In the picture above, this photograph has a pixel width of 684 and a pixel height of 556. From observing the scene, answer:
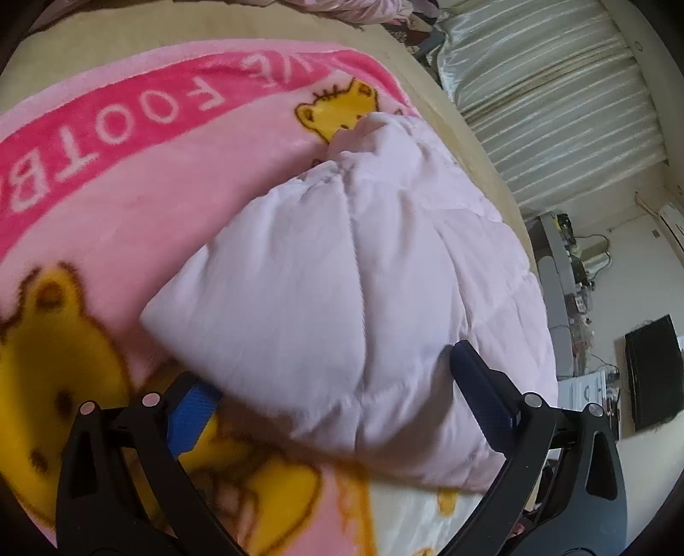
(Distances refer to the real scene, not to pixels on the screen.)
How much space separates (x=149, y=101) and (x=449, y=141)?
0.712 meters

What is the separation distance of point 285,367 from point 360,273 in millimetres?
41

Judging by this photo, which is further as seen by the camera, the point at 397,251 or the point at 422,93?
the point at 422,93

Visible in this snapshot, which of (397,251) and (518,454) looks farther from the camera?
(397,251)

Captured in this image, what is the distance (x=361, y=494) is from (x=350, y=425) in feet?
0.379

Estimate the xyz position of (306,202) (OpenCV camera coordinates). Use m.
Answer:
(-0.013, -0.027, 0.098)

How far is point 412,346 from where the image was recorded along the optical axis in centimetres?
9.3

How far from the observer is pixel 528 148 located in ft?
6.035

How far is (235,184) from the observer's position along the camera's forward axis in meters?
0.161

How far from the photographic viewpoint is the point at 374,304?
0.090 m

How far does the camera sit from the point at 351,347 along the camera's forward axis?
0.083 meters

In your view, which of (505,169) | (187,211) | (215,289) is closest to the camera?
(215,289)

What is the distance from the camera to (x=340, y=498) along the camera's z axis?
0.422 feet

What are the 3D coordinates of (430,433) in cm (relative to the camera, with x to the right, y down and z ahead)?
(3.9, 7.0, 9.5)

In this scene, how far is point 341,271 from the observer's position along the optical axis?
0.291ft

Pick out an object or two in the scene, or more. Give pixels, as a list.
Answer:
- tan cover (444,115)

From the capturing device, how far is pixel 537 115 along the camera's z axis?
156.2cm

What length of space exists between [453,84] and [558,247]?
1746 mm
